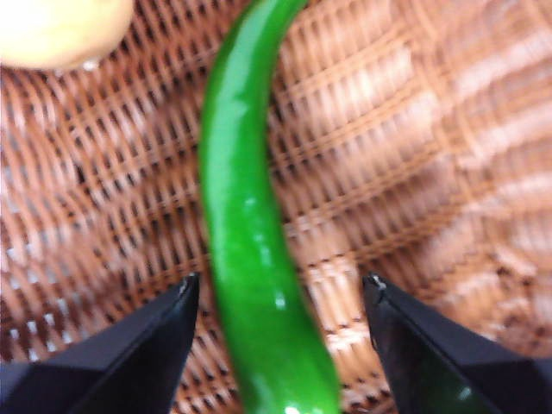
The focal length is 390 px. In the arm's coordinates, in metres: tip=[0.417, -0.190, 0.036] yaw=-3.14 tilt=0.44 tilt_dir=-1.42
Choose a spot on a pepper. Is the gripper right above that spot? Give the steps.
Pepper: at (251, 250)
Spot straight below the gripper: (282, 286)
Error right in the image ≈ -0.007 m
Error up in the image ≈ 0.013 m
Image right, in the arm's axes = (cos(yaw), sin(yaw)) = (cos(-3.14), sin(-3.14)) = (-1.000, -0.002)
Image up, in the arm's axes = (-sin(yaw), cos(yaw)) = (0.002, -1.000)
Move = error right × image right + error up × image up = -0.007 × (-1.000, -0.002) + 0.013 × (0.002, -1.000) = (0.007, -0.013) m
Goal = tip + move = (0.417, -0.190) + (0.007, -0.013) = (0.424, -0.203) m
Length of the move = √(0.007² + (-0.013)²) = 0.015 m
Lined up (within 0.02 m)? 0.015 < 0.02, so yes
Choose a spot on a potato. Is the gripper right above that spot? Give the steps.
Potato: at (61, 31)
Spot straight below the gripper: (282, 286)
Error right in the image ≈ -0.056 m
Error up in the image ≈ 0.072 m
Image right, in the arm's axes = (cos(yaw), sin(yaw)) = (cos(-3.14), sin(-3.14)) = (-1.000, -0.002)
Image up, in the arm's axes = (-sin(yaw), cos(yaw)) = (0.002, -1.000)
Move = error right × image right + error up × image up = -0.056 × (-1.000, -0.002) + 0.072 × (0.002, -1.000) = (0.056, -0.072) m
Goal = tip + move = (0.417, -0.190) + (0.056, -0.072) = (0.473, -0.262) m
Length of the move = √(0.056² + (-0.072)²) = 0.091 m
Lined up (within 0.02 m)? 0.091 ≥ 0.02, so no
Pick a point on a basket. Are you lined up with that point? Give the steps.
Basket: at (413, 172)
Spot straight below the gripper: (282, 286)
Error right in the image ≈ 0.047 m
Error up in the image ≈ 0.040 m
Image right, in the arm's axes = (cos(yaw), sin(yaw)) = (cos(-3.14), sin(-3.14)) = (-1.000, -0.002)
Image up, in the arm's axes = (-sin(yaw), cos(yaw)) = (0.002, -1.000)
Move = error right × image right + error up × image up = 0.047 × (-1.000, -0.002) + 0.040 × (0.002, -1.000) = (-0.047, -0.040) m
Goal = tip + move = (0.417, -0.190) + (-0.047, -0.040) = (0.370, -0.230) m
Length of the move = √((-0.047)² + (-0.040)²) = 0.062 m
Lined up (within 0.02 m)? 0.062 ≥ 0.02, so no
